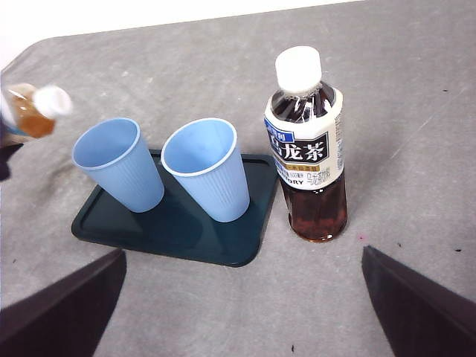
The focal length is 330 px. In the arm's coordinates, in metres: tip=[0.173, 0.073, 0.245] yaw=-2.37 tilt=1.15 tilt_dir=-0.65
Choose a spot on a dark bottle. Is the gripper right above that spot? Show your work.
Dark bottle: at (303, 111)
Where the gripper would land: below the image
Gap right in the image ≈ 0.029 m
Gap up in the image ≈ 0.138 m
Image right, in the arm's axes = (cos(yaw), sin(yaw)) = (cos(-2.37), sin(-2.37)) = (-0.717, -0.697)
Image up, in the arm's axes = (-sin(yaw), cos(yaw)) = (0.697, -0.717)
Move = gap right × image right + gap up × image up = 0.029 × (-0.717, -0.697) + 0.138 × (0.697, -0.717) = (0.075, -0.119) m
New position = tip + move = (0.173, 0.073) + (0.075, -0.119) = (0.248, -0.046) m
Distance to move = √(0.075² + (-0.119)²) = 0.141 m
Lined up (within 0.02 m)? 0.141 ≥ 0.02, so no
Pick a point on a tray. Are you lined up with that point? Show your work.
Tray: at (177, 230)
Where the gripper would land: below the image
Gap right in the image ≈ -0.152 m
Gap up in the image ≈ 0.177 m
Image right, in the arm's axes = (cos(yaw), sin(yaw)) = (cos(-2.37), sin(-2.37)) = (-0.717, -0.697)
Image up, in the arm's axes = (-sin(yaw), cos(yaw)) = (0.697, -0.717)
Move = gap right × image right + gap up × image up = -0.152 × (-0.717, -0.697) + 0.177 × (0.697, -0.717) = (0.232, -0.021) m
New position = tip + move = (0.173, 0.073) + (0.232, -0.021) = (0.405, 0.052) m
Distance to move = √(0.232² + (-0.021)²) = 0.233 m
Lined up (within 0.02 m)? 0.233 ≥ 0.02, so no
